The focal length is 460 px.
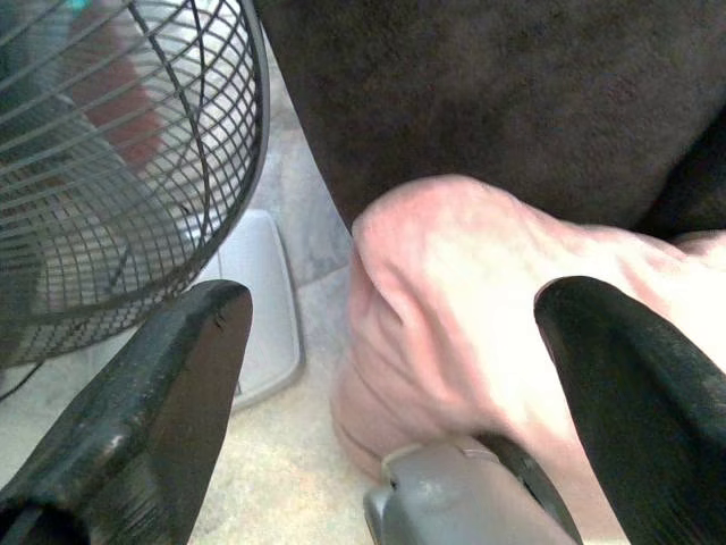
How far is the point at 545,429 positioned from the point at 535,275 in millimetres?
74

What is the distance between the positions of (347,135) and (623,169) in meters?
0.15

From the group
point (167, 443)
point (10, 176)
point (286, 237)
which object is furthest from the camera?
point (286, 237)

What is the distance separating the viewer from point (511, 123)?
223 millimetres

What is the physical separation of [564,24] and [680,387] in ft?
0.56

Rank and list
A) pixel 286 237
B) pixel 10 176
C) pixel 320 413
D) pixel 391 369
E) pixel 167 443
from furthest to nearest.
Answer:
pixel 286 237, pixel 320 413, pixel 391 369, pixel 10 176, pixel 167 443

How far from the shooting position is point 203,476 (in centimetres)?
7.5

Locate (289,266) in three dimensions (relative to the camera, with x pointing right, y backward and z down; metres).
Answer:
(-0.098, -0.586, -0.003)

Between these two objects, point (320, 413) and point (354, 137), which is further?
point (320, 413)

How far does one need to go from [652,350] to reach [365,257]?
0.17m

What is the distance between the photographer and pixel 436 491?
0.19 m

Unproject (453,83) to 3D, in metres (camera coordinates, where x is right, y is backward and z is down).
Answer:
(0.037, -0.198, -0.079)

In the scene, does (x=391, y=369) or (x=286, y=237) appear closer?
(x=391, y=369)

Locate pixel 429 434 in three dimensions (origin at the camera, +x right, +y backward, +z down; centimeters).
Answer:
(3.4, -25.2, 9.1)

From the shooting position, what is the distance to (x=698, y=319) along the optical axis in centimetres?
21.1

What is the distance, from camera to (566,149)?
0.24 m

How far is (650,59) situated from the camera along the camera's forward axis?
20.0cm

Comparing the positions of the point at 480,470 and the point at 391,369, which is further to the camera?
the point at 391,369

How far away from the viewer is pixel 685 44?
19.8cm

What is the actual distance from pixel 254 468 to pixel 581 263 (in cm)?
39.5

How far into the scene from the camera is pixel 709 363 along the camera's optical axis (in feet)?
0.21

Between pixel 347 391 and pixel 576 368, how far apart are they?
0.24 metres

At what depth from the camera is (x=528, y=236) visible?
0.22 metres
